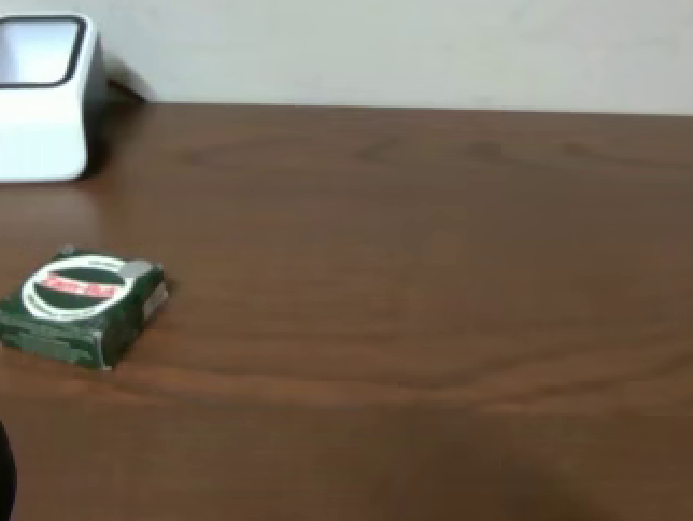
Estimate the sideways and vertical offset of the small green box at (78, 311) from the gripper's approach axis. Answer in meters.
The in-plane displacement from the gripper axis to the small green box at (78, 311) amounts to 0.134 meters to the left and 0.108 meters down.
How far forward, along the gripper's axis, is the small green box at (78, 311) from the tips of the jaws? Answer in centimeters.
Looks like 20.9 centimeters.
